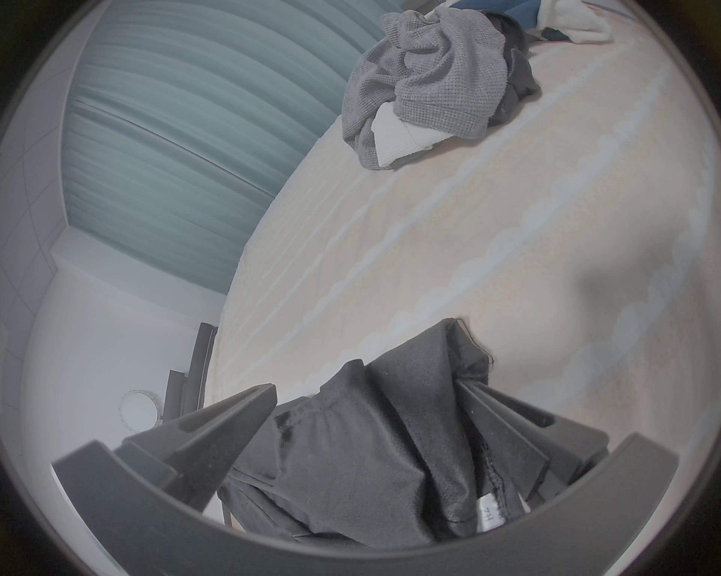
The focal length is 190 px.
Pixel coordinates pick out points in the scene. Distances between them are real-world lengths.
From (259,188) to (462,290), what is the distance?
5.465 ft

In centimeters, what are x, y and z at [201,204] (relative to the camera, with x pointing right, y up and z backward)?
(-134.2, 71.2, -128.9)

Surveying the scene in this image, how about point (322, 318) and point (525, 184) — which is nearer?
point (525, 184)

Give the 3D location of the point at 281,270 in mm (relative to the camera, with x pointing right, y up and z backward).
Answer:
(-157, 35, -375)

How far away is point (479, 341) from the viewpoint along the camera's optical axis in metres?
0.092

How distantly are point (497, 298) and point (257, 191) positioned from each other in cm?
170.2

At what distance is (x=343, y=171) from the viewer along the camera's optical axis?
0.333 m

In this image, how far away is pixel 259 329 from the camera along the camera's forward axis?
1.174ft

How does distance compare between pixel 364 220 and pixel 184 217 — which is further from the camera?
pixel 184 217

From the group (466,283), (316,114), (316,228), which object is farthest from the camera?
(316,114)

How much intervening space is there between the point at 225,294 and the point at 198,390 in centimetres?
123.8

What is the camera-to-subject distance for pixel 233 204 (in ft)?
4.485

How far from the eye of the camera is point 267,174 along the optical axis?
1.247 meters

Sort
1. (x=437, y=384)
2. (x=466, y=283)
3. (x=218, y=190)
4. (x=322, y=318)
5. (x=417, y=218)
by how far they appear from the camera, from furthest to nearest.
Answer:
(x=218, y=190) > (x=322, y=318) > (x=417, y=218) > (x=466, y=283) > (x=437, y=384)

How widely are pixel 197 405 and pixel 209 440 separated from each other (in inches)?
94.45

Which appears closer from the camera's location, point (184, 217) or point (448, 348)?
point (448, 348)

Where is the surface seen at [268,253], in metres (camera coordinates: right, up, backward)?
(-0.272, 0.103, -0.544)

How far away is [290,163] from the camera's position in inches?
48.00

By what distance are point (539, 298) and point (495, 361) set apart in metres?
0.038

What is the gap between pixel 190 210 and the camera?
130.2cm

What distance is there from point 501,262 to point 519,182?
0.061 metres

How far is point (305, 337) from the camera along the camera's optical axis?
0.216m

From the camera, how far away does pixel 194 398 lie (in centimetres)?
144.3
